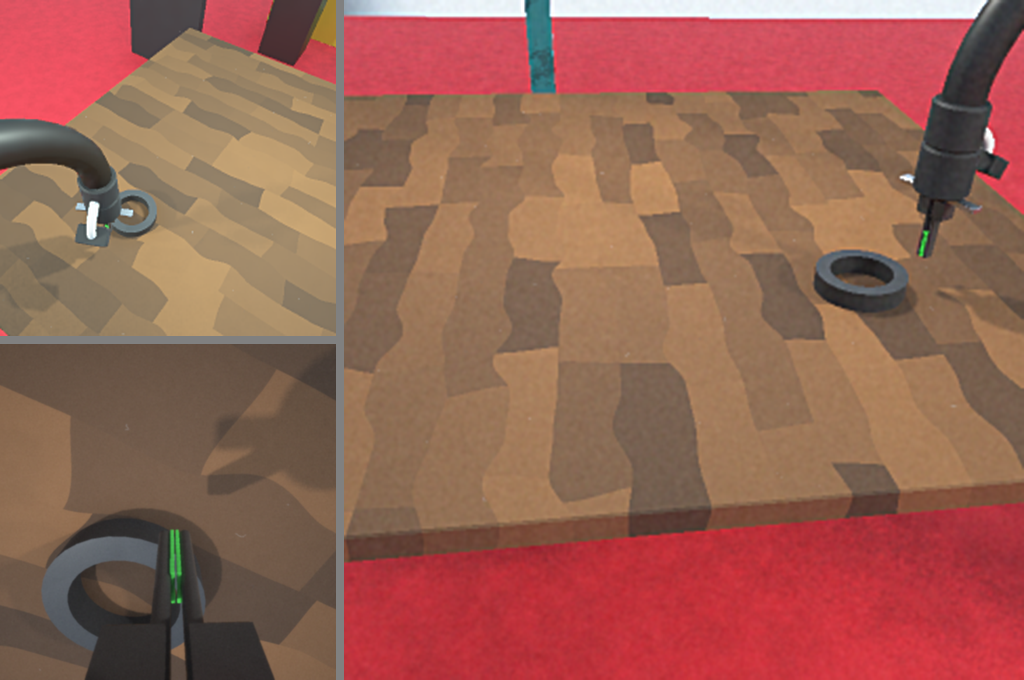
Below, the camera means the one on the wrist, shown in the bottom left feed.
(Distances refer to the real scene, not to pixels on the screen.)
(1) Compute the norm of the vector from the point at (65,377) to the point at (29,644).
Solution: Approximately 22.2 cm.
(2) How much is the distance from the point at (206,534) to the point at (100,357)?
Solution: Approximately 11.9 cm.
(3) Ranking the point at (29,644) and the point at (103,522) by distance from the camera, which comes out farther?
Solution: The point at (29,644).
(4) how far away is the point at (65,377) from the camera in this shot
Solution: Approximately 11.9 cm.
(5) the depth at the point at (100,357)?
Solution: Approximately 11.5 cm.
(6) Estimate the true distance between the point at (103,522) and the point at (153,357).
Solution: Approximately 9.9 cm.
(7) depth check: the point at (295,637) beyond the point at (153,357)? Reply YES or NO.
Solution: YES.
